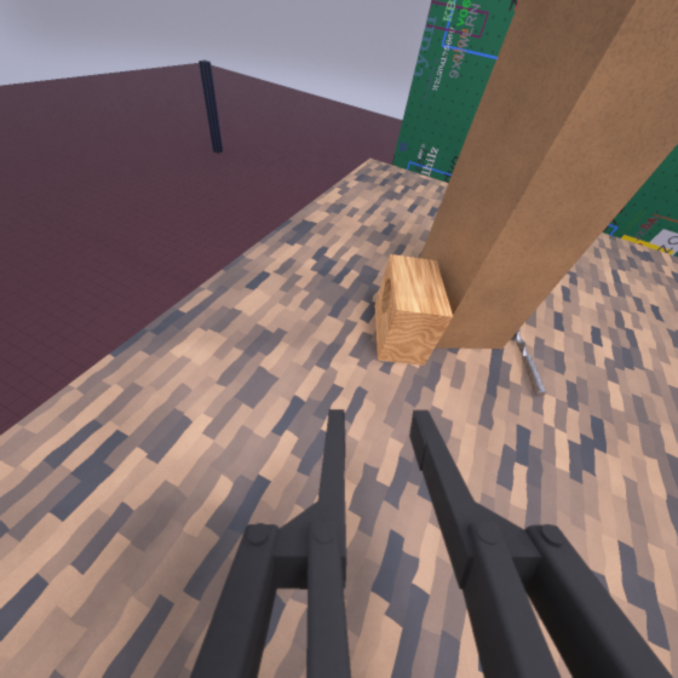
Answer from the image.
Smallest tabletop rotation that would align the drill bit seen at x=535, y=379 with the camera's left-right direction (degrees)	85
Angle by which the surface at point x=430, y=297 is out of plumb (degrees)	90
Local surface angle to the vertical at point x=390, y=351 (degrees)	0
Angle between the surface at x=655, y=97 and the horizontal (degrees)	90
